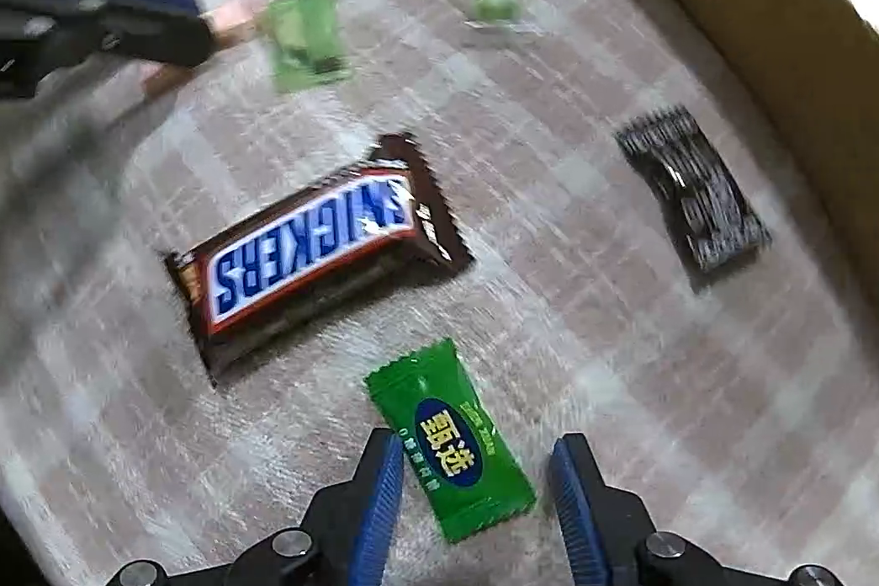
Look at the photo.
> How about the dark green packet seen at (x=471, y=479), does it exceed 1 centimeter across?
yes
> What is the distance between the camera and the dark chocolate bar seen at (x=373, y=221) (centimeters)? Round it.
Its depth is about 12 centimeters.
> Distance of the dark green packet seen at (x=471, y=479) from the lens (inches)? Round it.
5 inches from the camera.
